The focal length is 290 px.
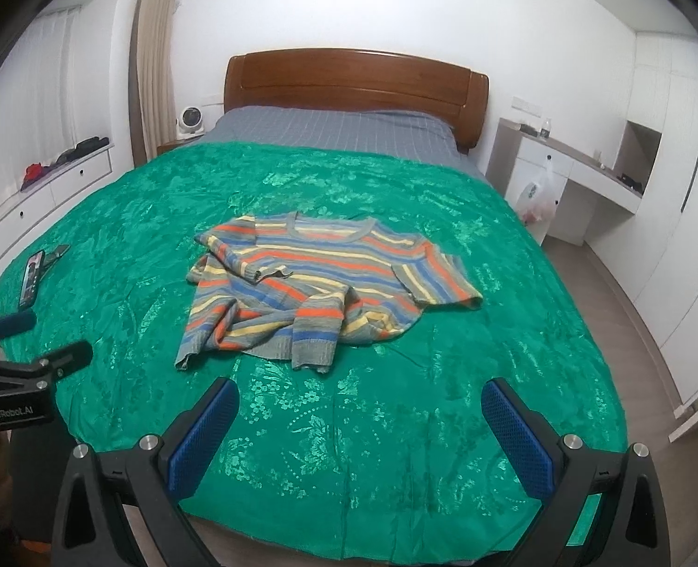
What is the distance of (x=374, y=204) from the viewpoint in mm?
707

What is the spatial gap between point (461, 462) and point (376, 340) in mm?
186

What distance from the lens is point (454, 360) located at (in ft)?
1.149

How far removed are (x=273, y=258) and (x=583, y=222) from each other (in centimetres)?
274.5

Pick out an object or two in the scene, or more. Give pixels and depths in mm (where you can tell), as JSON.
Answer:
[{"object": "green bedspread", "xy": [401, 432], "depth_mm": 271}, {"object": "phone", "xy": [30, 278]}, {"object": "small striped sweater", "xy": [322, 284], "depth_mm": 432}, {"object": "hanging plastic bag", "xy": [537, 196], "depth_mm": 1434}]

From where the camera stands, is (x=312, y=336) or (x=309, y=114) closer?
(x=312, y=336)

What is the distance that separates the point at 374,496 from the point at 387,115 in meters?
1.836

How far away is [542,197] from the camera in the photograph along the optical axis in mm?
1436

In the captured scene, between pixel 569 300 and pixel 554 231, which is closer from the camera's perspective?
pixel 569 300

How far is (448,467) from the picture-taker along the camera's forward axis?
239 mm

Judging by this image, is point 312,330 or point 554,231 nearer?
point 312,330

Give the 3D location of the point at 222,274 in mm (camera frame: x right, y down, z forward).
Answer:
(-196, -15, 415)

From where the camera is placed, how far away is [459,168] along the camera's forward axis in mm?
1160

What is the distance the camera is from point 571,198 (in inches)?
72.04

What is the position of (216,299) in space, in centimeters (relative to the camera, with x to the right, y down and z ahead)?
(-18.1, 2.0, 36.2)

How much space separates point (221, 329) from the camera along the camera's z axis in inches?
12.91

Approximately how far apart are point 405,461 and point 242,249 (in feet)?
1.371

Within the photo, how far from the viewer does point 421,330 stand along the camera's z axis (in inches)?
15.26
